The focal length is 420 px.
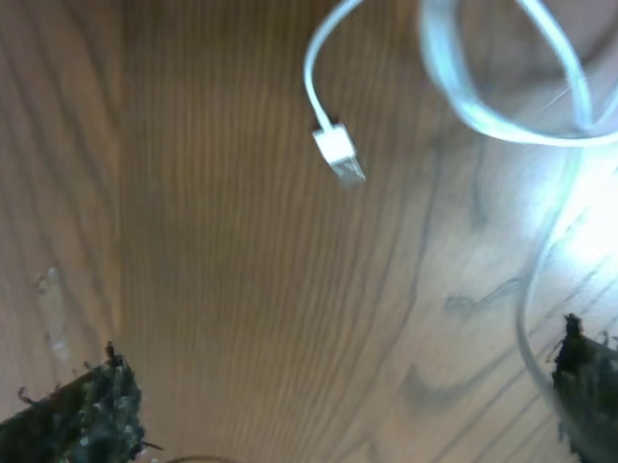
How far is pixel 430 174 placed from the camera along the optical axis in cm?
18.4

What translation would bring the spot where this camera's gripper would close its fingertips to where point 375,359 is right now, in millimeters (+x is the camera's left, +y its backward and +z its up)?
(-34, -150, -41)

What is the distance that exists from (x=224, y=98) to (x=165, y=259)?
0.10 meters

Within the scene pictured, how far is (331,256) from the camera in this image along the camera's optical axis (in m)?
0.21

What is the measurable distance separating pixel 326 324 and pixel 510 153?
0.13 metres

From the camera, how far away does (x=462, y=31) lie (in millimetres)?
154

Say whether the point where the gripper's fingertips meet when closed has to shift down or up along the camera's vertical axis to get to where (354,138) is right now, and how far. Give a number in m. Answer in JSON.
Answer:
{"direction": "up", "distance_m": 0.075}

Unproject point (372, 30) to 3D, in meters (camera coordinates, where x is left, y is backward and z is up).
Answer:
(-0.025, -0.160, 0.078)

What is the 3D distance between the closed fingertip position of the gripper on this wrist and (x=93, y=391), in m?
0.05

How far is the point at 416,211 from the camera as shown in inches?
7.62

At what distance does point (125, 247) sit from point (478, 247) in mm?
189

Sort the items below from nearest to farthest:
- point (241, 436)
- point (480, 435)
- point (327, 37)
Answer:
point (327, 37), point (480, 435), point (241, 436)

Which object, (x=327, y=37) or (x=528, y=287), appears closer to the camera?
(x=327, y=37)

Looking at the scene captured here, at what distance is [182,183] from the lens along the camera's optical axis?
21.2 cm

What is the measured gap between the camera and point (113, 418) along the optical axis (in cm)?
8.8

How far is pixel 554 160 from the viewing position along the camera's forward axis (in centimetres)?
17.0

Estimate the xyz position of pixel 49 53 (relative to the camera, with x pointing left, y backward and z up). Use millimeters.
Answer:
(116, -193, 80)

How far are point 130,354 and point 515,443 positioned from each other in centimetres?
25.8

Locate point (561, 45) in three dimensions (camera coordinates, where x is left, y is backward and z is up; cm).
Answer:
(-9.5, -14.9, 7.0)

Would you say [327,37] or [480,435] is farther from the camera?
[480,435]

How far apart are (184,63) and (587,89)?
0.17 metres

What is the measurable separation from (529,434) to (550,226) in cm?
14.8

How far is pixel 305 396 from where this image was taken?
10.76 inches

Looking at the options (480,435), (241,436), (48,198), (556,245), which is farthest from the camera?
(241,436)

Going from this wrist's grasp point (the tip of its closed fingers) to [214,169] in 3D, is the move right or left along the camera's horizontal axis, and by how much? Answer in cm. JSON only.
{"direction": "left", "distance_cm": 5.1}

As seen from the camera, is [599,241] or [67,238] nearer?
[599,241]

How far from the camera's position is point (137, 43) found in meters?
0.18
